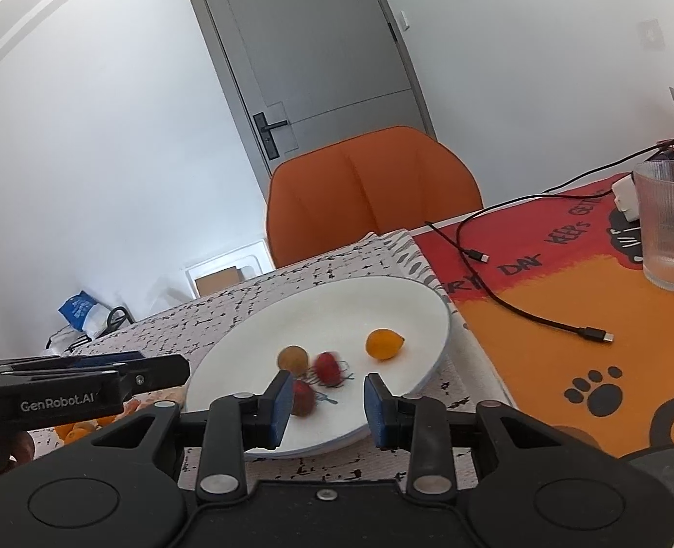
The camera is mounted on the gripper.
how much behind the spot at 562,95 is the spot at 390,109
(1) 950 millimetres (2) 92 millimetres (3) 201 millimetres (4) 436 millimetres
(1)

Quick check: how far is the spot at 73,391 from the spot at 141,64?
(1) 480 millimetres (2) 240 millimetres (3) 961 millimetres (4) 1923 millimetres
(4)

Find which of the spot at 328,414 and the spot at 72,273 lies farther from the camera.
(1) the spot at 72,273 (2) the spot at 328,414
(1)

Who's closer to the camera, the spot at 141,64 or the spot at 150,331?
(1) the spot at 141,64 (2) the spot at 150,331
(2)

